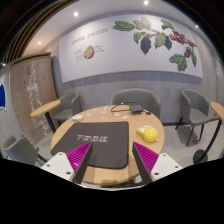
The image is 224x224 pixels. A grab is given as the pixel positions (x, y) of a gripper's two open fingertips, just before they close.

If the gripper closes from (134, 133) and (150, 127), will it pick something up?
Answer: Yes

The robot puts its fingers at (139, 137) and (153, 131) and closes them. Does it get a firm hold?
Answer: Yes

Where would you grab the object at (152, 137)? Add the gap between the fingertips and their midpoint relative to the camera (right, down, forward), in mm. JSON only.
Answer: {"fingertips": [[141, 139], [159, 134]], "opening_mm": 77, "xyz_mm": [144, 95, 295]}

